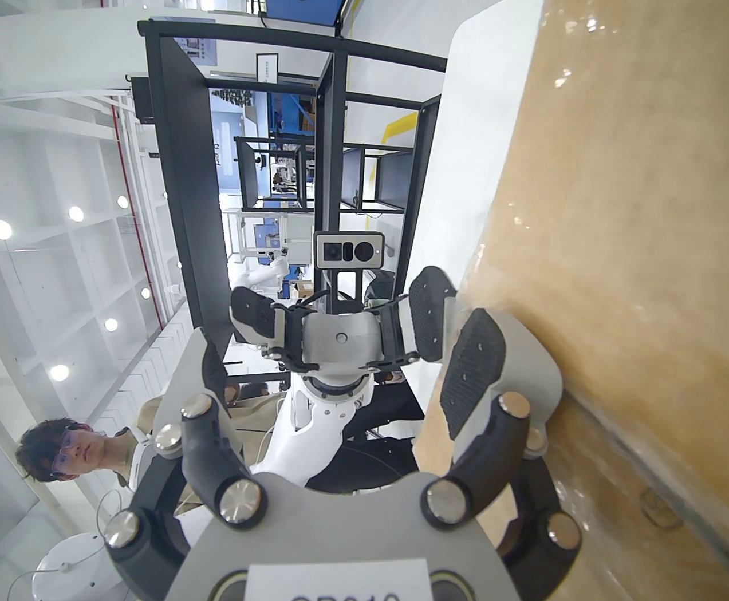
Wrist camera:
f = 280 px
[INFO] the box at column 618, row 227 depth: 7.2 cm
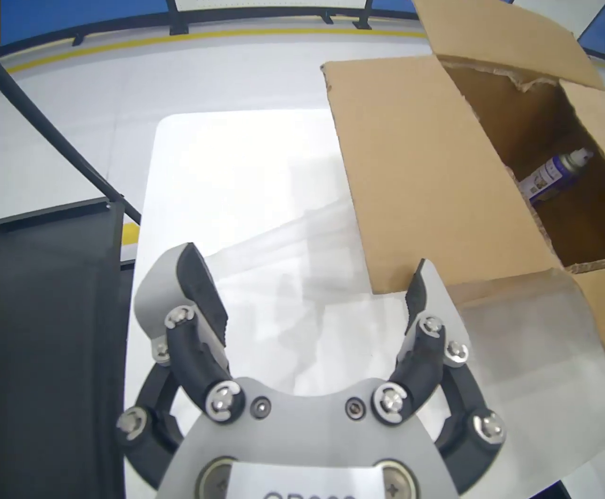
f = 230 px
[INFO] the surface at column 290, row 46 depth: 159.9 cm
